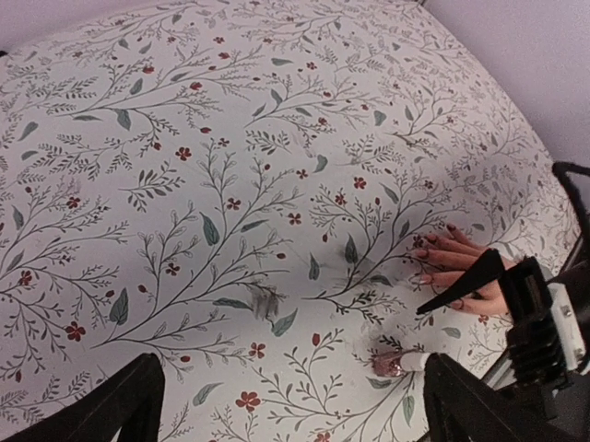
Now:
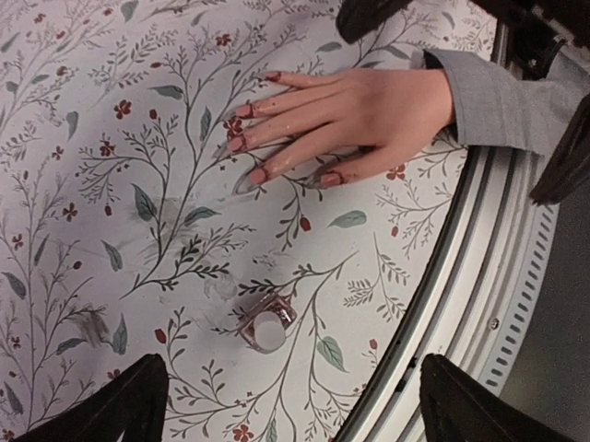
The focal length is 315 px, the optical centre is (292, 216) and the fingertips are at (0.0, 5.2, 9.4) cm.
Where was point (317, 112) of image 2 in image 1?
[466, 262]
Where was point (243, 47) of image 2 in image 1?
[437, 197]
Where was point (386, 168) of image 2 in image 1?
[481, 314]
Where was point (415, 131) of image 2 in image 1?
[502, 302]
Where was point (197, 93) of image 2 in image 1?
[406, 207]
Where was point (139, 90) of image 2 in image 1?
[373, 179]
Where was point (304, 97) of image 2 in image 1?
[462, 249]
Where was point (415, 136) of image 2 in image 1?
[501, 305]
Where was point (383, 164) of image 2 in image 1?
[482, 310]
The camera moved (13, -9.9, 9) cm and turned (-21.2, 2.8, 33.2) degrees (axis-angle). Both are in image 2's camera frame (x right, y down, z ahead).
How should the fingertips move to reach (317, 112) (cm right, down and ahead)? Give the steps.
In image 1: (466, 262)
Lens distortion: too large to triangulate
Estimated depth ≈ 21.5 cm
Right of the camera ≈ 1.8 cm
Down from the camera ≈ -7.4 cm
Offset = (right, down, depth) - fingertips = (1.8, -7.4, 21.5) - (0.0, 5.2, 9.4) = (1.8, -12.6, 12.1) cm
If I closed now, would that point be between the fingertips? no
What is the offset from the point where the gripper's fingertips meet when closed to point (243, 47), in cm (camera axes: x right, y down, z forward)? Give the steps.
In image 1: (437, 197)
Lens distortion: too large to triangulate
Estimated depth ≈ 24.2 cm
Right of the camera ≈ -4.2 cm
Down from the camera ≈ -14.6 cm
Offset = (right, down, depth) - fingertips = (-4.2, -14.6, 24.2) - (0.0, 5.2, 9.4) = (-4.2, -19.8, 14.8) cm
If I closed now, would that point be between the fingertips? no
